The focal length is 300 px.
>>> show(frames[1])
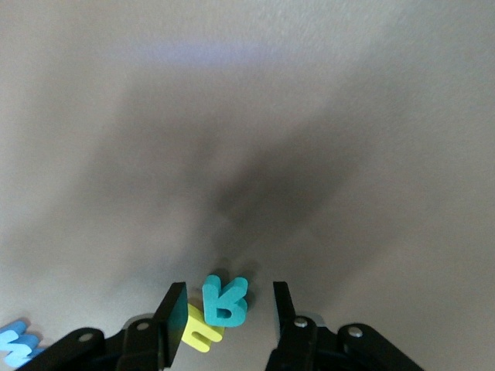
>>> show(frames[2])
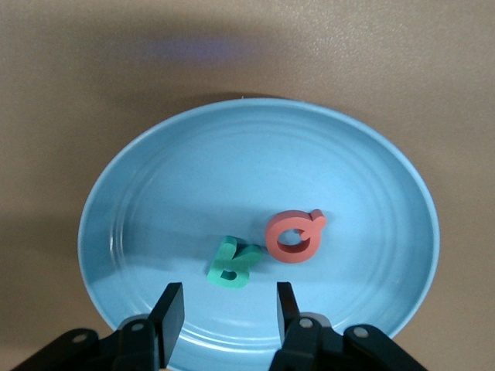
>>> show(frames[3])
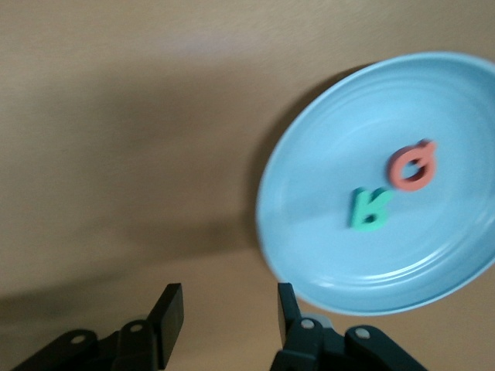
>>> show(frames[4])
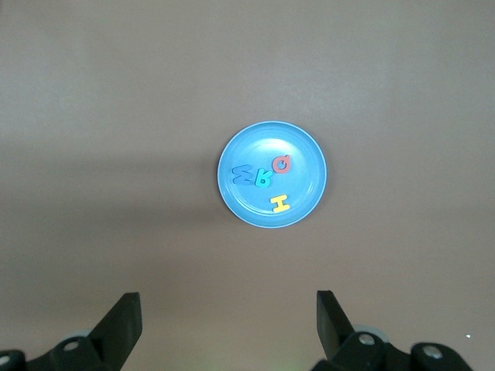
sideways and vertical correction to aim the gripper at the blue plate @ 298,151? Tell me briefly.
Adjust 10.6 cm right and 8.0 cm up.

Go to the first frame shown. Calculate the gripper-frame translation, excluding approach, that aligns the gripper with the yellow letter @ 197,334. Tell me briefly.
Shift 2.2 cm left and 3.9 cm down.

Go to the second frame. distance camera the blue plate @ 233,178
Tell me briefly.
I'd estimate 16.4 cm.

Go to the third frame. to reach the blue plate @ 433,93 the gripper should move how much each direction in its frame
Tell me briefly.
Looks like 13.1 cm right, 11.7 cm up and 4.2 cm forward.

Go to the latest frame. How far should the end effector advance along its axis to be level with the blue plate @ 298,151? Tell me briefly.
The blue plate @ 298,151 is 39.9 cm ahead.

